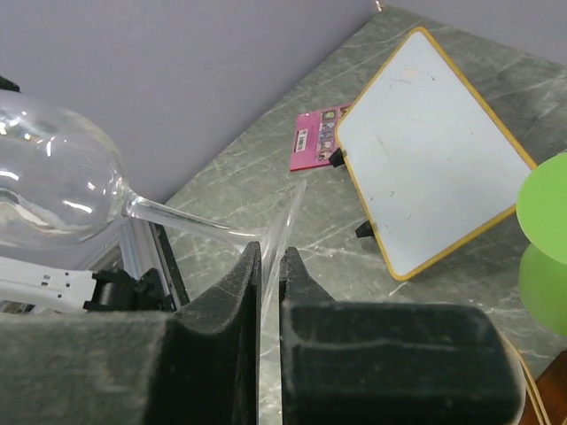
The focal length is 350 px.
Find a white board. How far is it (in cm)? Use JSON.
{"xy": [438, 168], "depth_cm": 42.4}
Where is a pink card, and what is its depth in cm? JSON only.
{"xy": [314, 143], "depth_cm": 66.8}
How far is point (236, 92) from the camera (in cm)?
77.4
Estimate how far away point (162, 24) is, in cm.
62.4
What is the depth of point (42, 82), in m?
0.594
